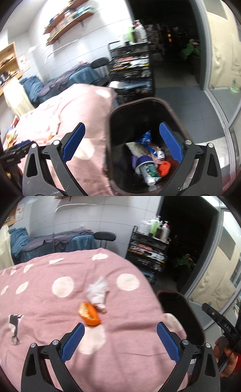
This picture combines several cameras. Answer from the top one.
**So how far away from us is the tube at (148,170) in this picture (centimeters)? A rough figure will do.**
The camera is 26 cm from the tube at (148,170).

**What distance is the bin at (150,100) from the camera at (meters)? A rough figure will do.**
It's about 0.33 m away.

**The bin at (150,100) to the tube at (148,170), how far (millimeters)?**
I'd say 275 mm.

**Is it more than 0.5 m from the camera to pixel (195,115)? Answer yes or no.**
yes

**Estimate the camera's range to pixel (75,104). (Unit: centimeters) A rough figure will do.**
About 31 cm.

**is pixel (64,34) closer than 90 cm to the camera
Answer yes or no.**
no

